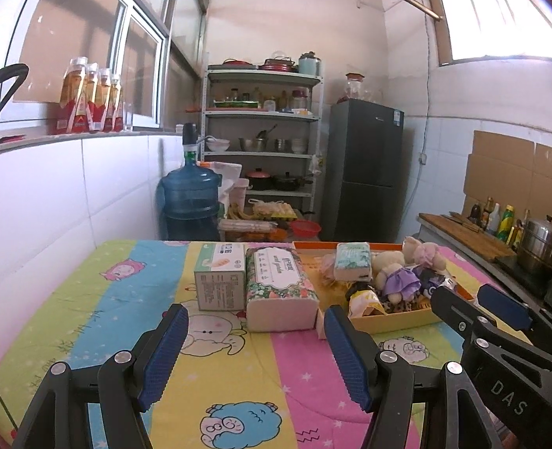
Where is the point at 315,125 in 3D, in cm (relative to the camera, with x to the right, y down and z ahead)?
(36.2, -89.9, 205.7)

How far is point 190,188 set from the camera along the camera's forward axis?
1.00 metres

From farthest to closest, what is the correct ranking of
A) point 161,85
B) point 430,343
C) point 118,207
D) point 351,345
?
1. point 161,85
2. point 118,207
3. point 430,343
4. point 351,345

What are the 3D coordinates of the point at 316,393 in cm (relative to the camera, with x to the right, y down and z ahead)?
(4.5, 17.1, 20.1)

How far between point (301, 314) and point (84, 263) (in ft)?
1.48

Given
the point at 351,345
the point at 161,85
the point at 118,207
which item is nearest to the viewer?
the point at 351,345

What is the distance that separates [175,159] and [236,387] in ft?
4.15

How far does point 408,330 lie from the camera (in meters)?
0.29

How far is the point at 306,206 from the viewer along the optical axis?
7.459 ft

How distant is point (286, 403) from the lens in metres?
0.19

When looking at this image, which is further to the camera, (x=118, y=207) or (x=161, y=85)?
(x=161, y=85)

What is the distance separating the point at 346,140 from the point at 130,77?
1624mm

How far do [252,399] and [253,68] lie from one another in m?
2.21

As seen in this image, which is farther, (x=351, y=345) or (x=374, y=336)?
(x=374, y=336)

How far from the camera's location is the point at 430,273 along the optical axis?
331mm

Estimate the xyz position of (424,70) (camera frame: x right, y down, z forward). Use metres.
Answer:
(1.399, -1.454, 1.602)

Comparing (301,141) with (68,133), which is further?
(301,141)

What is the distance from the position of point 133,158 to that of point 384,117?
190.8 cm

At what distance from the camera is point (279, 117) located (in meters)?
2.09

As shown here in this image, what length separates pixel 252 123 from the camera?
2203mm

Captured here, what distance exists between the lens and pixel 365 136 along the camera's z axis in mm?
1861

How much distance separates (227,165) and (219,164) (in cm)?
4.7

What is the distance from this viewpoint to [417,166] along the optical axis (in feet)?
6.37
